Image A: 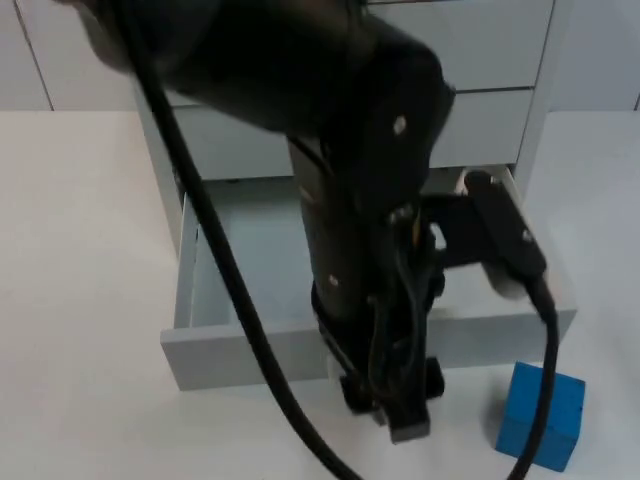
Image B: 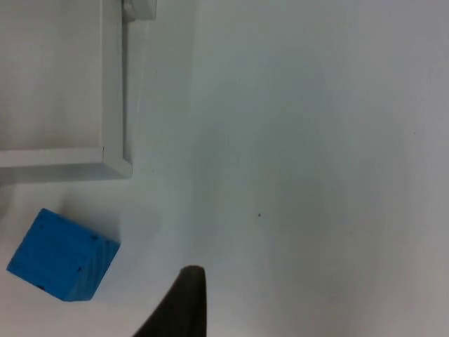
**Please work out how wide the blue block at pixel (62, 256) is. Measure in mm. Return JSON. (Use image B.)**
{"result_mm": 65}

